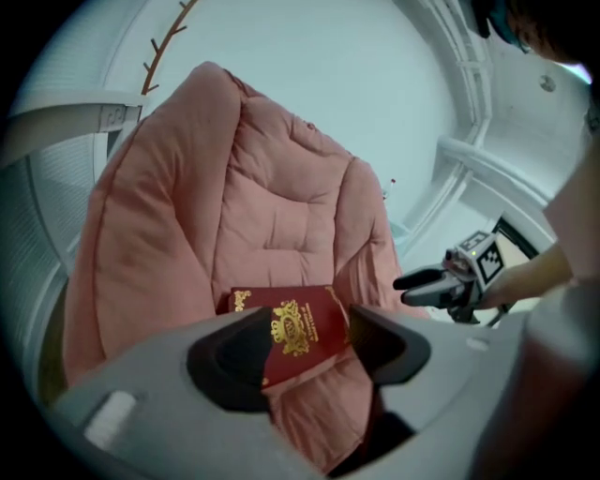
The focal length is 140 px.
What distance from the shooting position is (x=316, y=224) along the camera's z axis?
0.405m

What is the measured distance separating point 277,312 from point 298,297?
6.4cm

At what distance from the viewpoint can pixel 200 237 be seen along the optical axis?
7.31 inches

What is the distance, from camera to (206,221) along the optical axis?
19.8 centimetres

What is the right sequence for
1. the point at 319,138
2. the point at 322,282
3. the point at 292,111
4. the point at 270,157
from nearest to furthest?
the point at 270,157 → the point at 319,138 → the point at 322,282 → the point at 292,111

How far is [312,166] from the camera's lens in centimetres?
33.6

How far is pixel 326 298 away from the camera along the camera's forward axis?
1.123ft

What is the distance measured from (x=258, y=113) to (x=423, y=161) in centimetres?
198.0

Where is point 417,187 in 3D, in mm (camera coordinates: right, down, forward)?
(1535, -694, 1551)

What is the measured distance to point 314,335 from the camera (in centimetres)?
25.7

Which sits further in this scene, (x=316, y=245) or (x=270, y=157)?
(x=316, y=245)

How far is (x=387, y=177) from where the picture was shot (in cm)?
127.4

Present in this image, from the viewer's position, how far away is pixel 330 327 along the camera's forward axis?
293mm

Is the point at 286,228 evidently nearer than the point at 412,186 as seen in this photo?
Yes

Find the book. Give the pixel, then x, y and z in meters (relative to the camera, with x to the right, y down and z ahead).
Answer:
[291, 322], at (-0.025, 0.159, 0.245)

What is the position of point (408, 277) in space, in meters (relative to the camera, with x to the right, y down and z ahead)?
(0.199, 0.073, 0.231)

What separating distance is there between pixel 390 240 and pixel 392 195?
1406 mm

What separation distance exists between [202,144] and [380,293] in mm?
484
